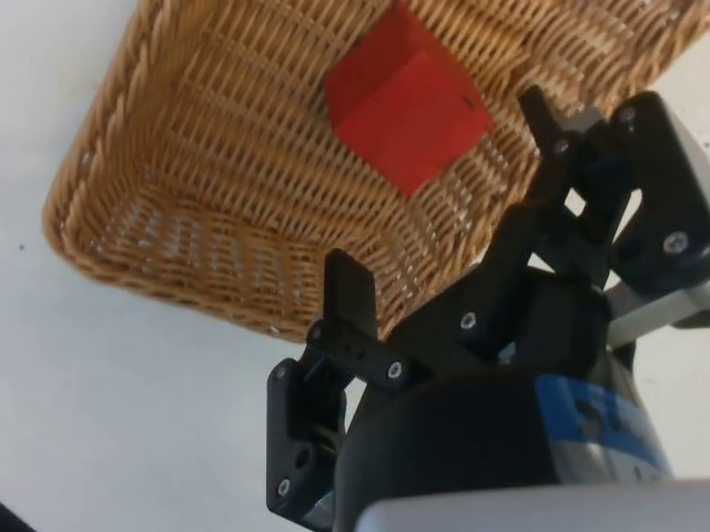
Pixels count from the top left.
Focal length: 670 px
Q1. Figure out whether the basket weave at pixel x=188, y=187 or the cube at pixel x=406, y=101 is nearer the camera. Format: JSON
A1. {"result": "cube"}

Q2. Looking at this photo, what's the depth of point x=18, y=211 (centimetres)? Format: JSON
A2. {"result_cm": 37.4}

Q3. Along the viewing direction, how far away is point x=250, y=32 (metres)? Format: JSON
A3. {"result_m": 0.302}

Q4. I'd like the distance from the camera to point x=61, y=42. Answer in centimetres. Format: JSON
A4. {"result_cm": 31.2}

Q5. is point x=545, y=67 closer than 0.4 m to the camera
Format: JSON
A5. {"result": true}

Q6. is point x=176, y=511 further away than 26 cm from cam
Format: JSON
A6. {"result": true}

